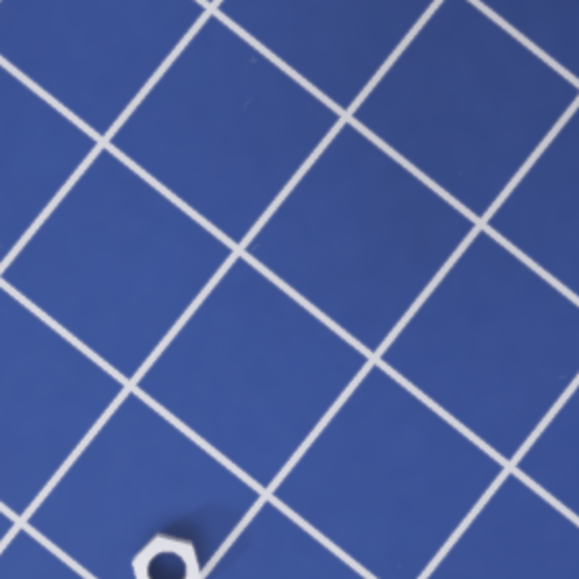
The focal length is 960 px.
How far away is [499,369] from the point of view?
0.320 metres

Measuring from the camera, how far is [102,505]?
299 millimetres

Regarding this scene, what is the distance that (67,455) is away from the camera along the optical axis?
0.982ft

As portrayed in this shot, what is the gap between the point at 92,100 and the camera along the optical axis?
0.314 metres

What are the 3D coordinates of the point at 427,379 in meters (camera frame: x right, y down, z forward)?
(0.044, 0.030, 0.317)

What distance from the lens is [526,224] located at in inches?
12.88

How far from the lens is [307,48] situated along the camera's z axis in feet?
1.066

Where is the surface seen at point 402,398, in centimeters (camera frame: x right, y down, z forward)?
(3.6, 3.6, 31.5)

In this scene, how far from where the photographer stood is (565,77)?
33.5 centimetres

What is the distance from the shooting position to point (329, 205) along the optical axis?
32.0cm

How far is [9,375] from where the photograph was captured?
30.0 centimetres
